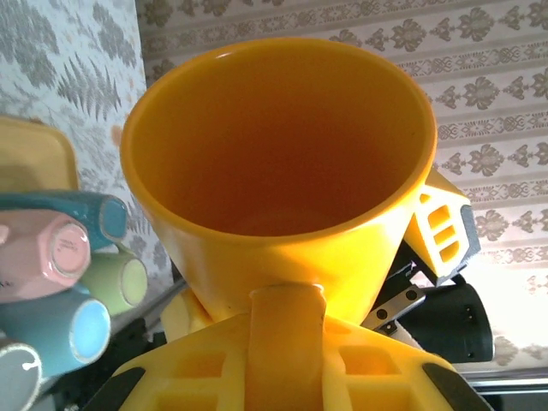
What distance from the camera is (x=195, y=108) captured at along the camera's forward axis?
0.355ft

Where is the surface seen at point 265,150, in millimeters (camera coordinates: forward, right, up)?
(134, -5, 22)

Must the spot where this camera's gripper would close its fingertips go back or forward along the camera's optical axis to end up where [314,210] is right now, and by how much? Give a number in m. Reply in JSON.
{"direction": "forward", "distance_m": 0.055}

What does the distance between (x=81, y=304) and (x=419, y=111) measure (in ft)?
1.07

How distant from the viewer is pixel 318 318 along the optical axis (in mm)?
69

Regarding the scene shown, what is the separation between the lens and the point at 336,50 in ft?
0.34

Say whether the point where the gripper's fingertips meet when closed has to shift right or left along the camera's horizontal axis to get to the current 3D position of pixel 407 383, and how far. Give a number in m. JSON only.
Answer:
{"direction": "right", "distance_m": 0.021}

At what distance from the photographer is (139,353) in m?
0.51

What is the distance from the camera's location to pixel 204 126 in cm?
11.4

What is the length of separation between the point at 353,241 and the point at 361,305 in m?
0.04

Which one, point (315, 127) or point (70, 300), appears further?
point (70, 300)

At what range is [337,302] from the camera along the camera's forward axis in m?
0.09

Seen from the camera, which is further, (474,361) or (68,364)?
(68,364)

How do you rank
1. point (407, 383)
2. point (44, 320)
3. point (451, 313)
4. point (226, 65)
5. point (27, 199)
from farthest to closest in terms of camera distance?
point (27, 199) > point (44, 320) > point (451, 313) > point (226, 65) > point (407, 383)

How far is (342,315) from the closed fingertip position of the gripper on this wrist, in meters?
0.02

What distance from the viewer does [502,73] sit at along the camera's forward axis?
0.69 m

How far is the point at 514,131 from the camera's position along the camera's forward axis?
27.40 inches

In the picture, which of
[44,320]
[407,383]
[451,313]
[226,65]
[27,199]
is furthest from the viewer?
[27,199]

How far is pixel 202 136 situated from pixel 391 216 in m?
0.07

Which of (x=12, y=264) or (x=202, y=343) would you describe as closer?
(x=202, y=343)

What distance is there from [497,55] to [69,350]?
0.87 m

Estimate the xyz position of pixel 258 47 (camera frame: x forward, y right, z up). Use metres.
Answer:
(0.107, -0.006, 0.051)

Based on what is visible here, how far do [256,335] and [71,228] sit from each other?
28.0 centimetres

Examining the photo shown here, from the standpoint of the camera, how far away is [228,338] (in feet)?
0.24

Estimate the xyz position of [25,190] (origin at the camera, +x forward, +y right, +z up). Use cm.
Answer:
(37.3, -28.4, 1.8)

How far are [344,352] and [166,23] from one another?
0.86 meters

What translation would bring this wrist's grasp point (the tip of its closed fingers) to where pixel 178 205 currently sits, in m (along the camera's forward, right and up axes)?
(0.018, -0.035, 0.035)
